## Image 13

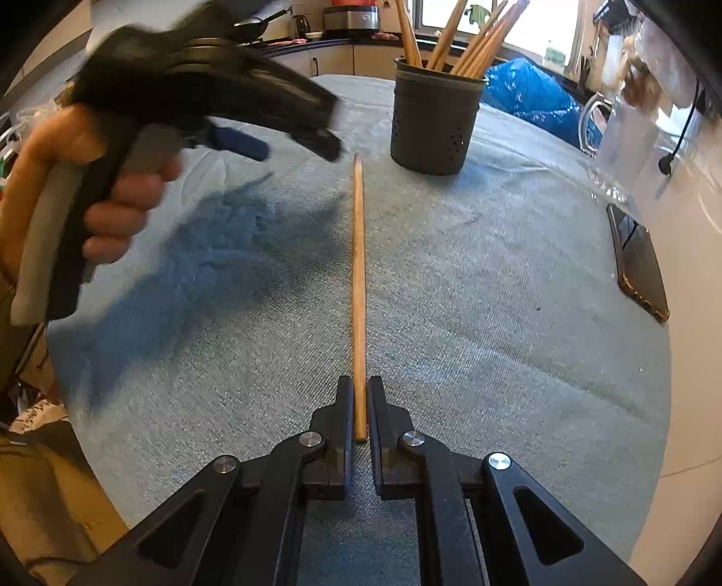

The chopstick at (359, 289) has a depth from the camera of 15.8 cm.
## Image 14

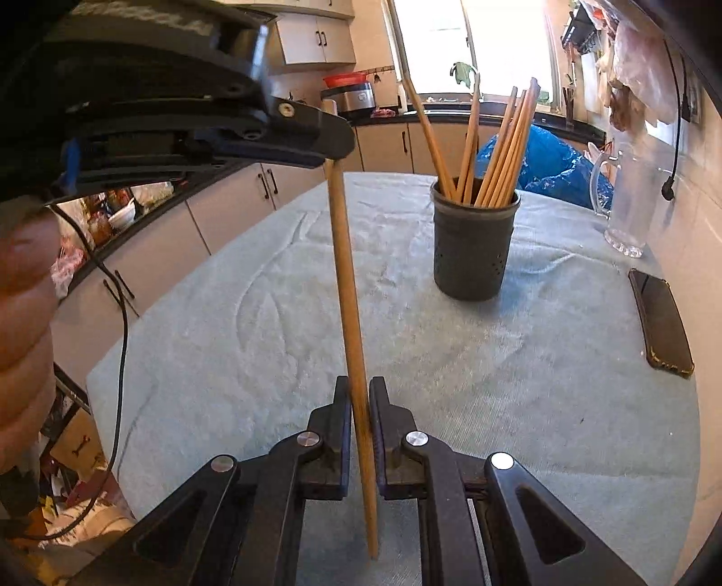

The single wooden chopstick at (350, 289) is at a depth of 9.8 cm.
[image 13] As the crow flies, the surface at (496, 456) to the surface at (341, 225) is 16.9 cm.
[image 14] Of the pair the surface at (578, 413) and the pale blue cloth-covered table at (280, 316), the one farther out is the pale blue cloth-covered table at (280, 316).
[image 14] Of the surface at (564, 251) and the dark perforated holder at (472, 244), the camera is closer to the dark perforated holder at (472, 244).
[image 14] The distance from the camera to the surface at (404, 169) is 149.8 cm.
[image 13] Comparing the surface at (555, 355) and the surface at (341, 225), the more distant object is the surface at (341, 225).
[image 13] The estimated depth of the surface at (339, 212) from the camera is 19.6 cm.
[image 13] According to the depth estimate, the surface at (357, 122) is 29.3 cm from the camera.
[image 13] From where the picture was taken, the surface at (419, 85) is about 15.4 cm away.
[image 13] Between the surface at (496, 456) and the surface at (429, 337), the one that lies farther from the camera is the surface at (429, 337).
